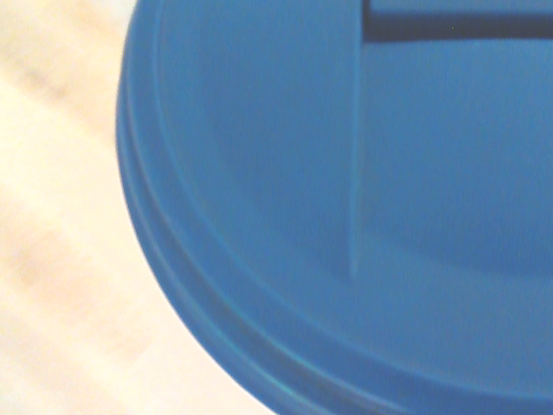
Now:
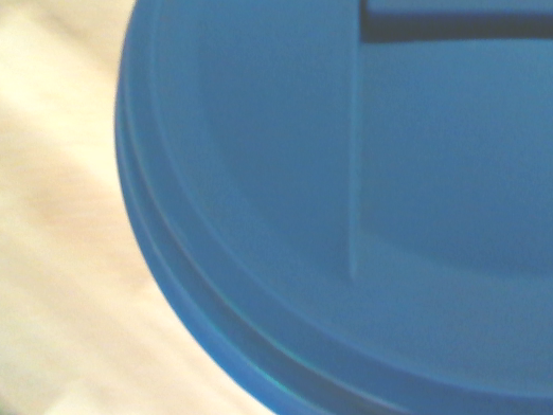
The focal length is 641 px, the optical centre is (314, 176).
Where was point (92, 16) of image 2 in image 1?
[67, 74]
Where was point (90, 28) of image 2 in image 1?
[64, 85]
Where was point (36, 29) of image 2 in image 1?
[4, 84]
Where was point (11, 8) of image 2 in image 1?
out of view
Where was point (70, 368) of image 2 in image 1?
out of view
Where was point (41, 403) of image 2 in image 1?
out of view
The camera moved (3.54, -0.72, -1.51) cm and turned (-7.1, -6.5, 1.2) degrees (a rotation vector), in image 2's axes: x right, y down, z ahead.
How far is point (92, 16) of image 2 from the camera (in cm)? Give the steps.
Match in image 1: (67, 74)
Lens distortion: small
Corrected for the turn = (67, 74) rotated by (7.1, 6.5, -1.2) degrees = (139, 0)
Parallax in x = 139 - 92 = 47 px
Pixels from centre = 139 - 314 = -175 px
Depth = (focal length * move right - pixels from centre * move ahead) / parallax = (641 * 3.54 - (-175) * (-1.51)) / 47 = (2269.14 - 264.25) / 47 = 2004.89 / 47 = 42.7 cm
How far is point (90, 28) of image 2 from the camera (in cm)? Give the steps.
Match in image 1: (64, 85)
Lens distortion: small
Corrected for the turn = (64, 85) rotated by (7.1, 6.5, -1.2) degrees = (137, 12)
Parallax in x = 137 - 90 = 47 px
Pixels from centre = 137 - 314 = -177 px
Depth = (focal length * move right - pixels from centre * move ahead) / parallax = (641 * 3.54 - (-177) * (-1.51)) / 47 = (2269.14 - 267.27) / 47 = 2001.87 / 47 = 42.6 cm
